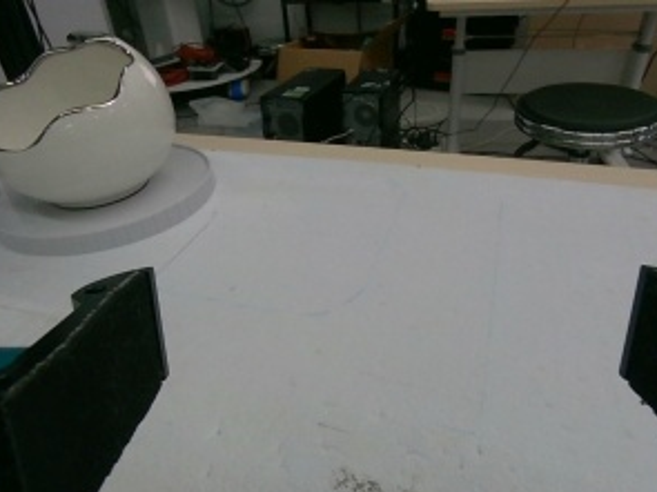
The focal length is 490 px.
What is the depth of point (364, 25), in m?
2.999
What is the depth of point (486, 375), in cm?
22.4
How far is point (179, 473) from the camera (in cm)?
19.1
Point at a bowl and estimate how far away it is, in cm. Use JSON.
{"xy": [74, 128], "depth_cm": 29.4}
